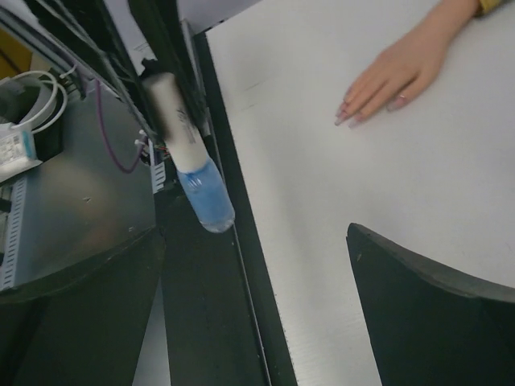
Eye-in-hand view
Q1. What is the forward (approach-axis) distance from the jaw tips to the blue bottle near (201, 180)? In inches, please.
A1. 0.9 in

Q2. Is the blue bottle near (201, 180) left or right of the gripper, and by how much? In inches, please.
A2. 1.1 in left

